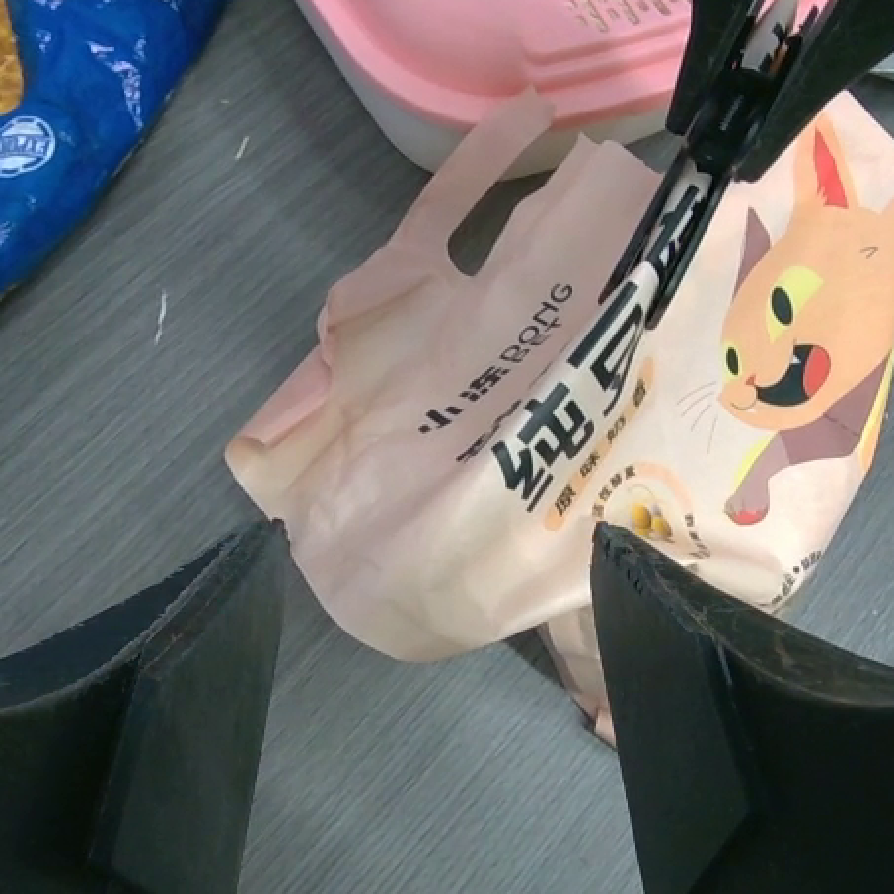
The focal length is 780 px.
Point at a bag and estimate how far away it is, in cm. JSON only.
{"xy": [443, 454], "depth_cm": 20.8}
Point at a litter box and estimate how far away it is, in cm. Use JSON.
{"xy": [435, 44], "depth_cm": 27.3}
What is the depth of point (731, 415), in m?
0.24
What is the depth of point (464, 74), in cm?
27.6
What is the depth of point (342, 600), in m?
0.18
